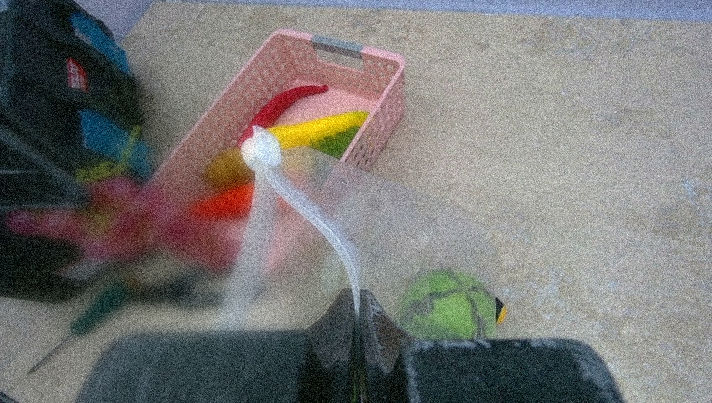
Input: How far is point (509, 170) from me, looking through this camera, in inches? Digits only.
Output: 16.9
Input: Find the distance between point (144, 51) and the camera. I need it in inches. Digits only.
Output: 27.6
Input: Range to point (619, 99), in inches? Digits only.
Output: 17.4
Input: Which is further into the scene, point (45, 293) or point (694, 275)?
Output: point (45, 293)
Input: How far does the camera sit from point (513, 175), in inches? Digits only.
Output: 16.8
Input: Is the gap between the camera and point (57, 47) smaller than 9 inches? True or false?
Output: False
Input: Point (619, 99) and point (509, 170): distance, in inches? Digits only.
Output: 6.5
